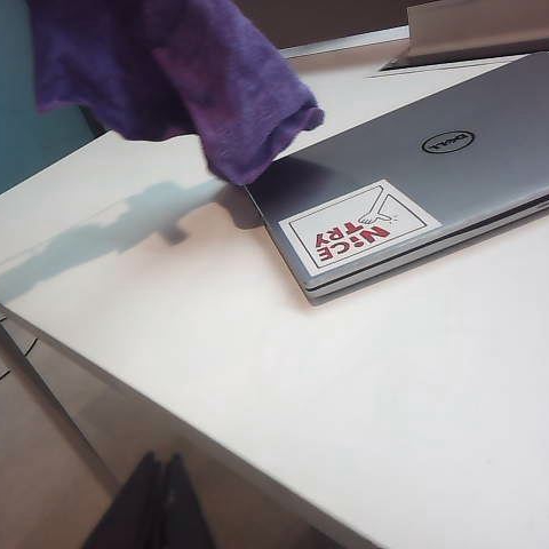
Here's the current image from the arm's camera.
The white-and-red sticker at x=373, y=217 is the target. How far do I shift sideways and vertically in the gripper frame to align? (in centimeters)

It's 12.0 centimeters right and 8.4 centimeters down.

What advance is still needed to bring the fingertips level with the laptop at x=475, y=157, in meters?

About 0.329 meters along the axis.

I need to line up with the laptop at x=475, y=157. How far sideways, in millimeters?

Roughly 202 millimeters right for the laptop at x=475, y=157.

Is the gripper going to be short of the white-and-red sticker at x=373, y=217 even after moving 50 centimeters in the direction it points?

no

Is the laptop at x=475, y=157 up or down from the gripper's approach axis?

Go down.

